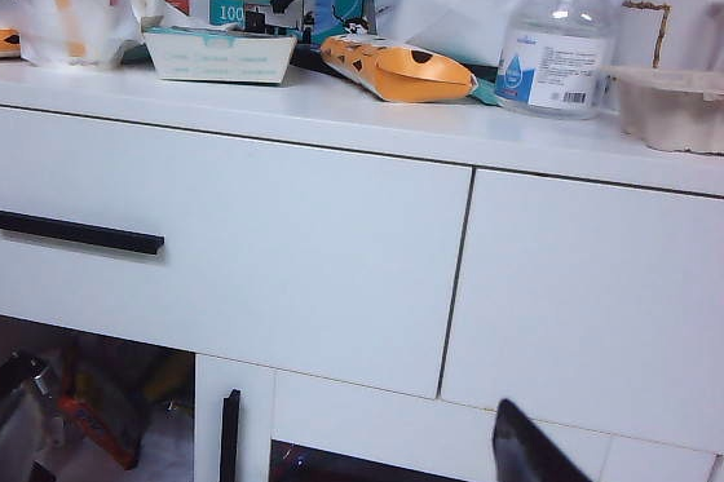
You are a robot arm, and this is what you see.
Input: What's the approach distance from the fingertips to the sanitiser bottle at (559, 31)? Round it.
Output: The sanitiser bottle at (559, 31) is 15in ahead.
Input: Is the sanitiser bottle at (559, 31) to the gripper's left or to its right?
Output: Looks like right.
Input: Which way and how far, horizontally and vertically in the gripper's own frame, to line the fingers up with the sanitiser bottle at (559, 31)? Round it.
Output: You'd move 7in to the right and 2in down.
